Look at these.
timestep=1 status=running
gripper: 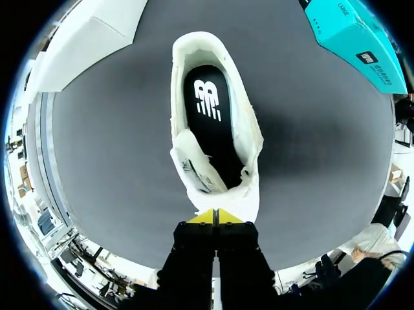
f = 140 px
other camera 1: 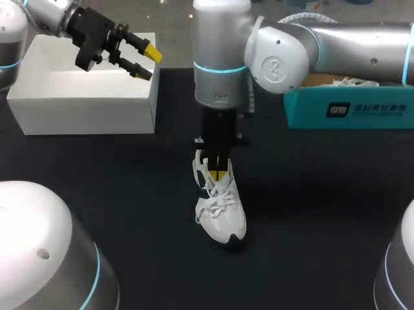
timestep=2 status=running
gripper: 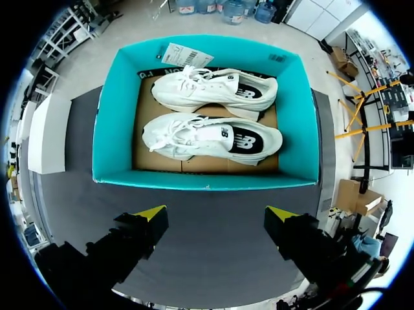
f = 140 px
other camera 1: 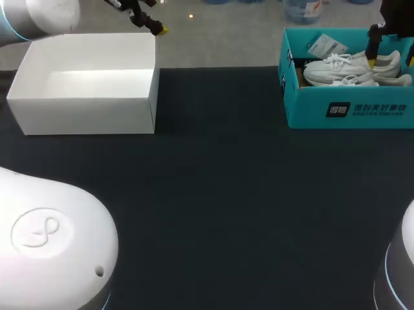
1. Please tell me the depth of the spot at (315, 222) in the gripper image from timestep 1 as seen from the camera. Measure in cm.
26.2 centimeters or so.
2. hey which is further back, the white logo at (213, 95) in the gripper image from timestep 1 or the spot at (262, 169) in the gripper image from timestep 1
The spot at (262, 169) in the gripper image from timestep 1 is farther.
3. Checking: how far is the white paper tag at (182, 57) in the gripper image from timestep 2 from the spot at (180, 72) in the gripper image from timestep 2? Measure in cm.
4.4 centimeters
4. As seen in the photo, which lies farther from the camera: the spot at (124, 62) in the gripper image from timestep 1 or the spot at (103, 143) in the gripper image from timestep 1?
I think the spot at (103, 143) in the gripper image from timestep 1.
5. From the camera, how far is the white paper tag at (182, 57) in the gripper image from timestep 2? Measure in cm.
The depth is 24.1 centimeters.
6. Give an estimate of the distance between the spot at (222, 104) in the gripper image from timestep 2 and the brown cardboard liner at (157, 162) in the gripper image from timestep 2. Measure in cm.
Somewhere around 21.1 centimeters.
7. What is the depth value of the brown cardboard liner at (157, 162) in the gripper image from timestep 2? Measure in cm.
Roughly 31.8 centimeters.
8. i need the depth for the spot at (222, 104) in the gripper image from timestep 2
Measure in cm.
Around 29.3 centimeters.
